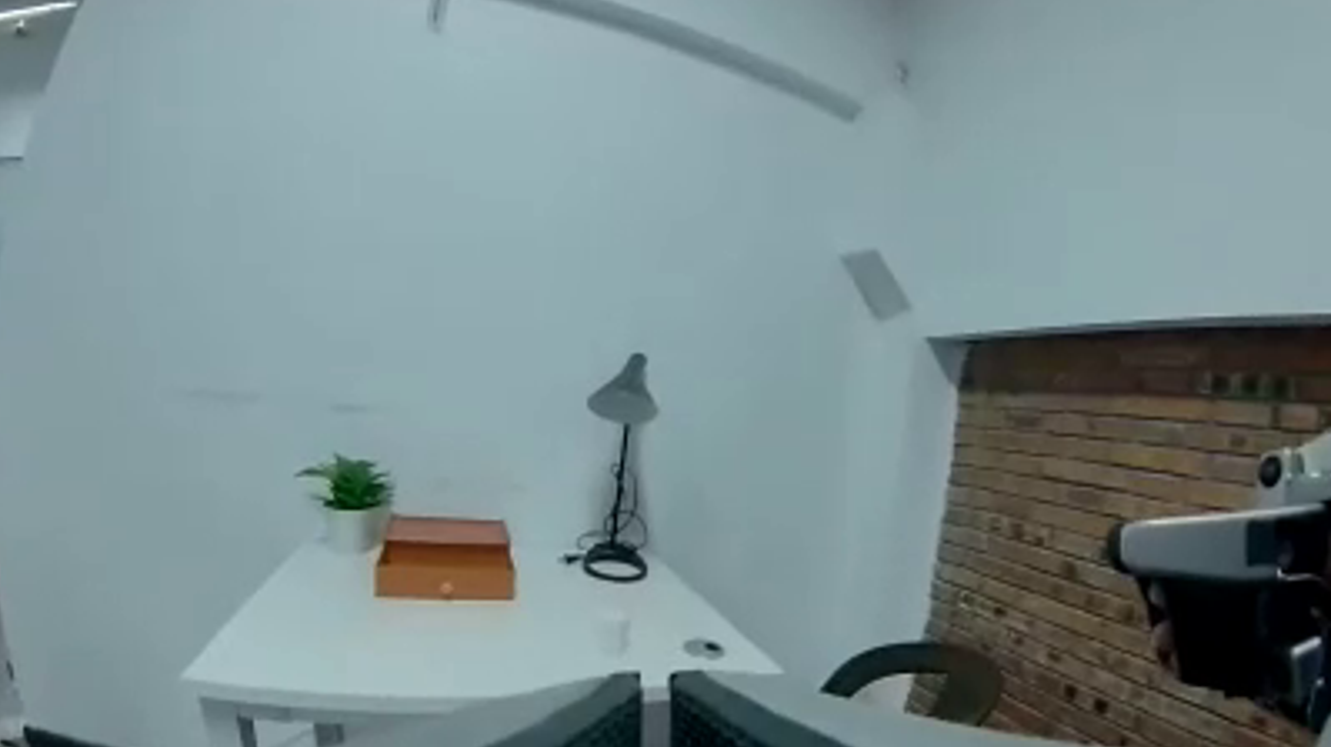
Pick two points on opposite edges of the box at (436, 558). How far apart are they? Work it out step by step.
Physical size ≈ 26.3 cm
Opposite edges: (378, 558), (512, 558)
Size in the image = 512 - 378 = 134 px
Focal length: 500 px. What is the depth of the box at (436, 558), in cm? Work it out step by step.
Distance from the camera = focal length · physical size / size in the image = 500 · 26.3 / 134 = 98.1 cm
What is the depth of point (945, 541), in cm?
142.1
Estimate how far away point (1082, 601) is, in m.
0.985
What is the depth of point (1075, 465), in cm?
105.4
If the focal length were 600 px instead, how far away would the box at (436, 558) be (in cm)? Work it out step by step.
Distance from the camera = focal length · physical size / size in the image = 600 · 26.3 / 134 = 117.8 cm
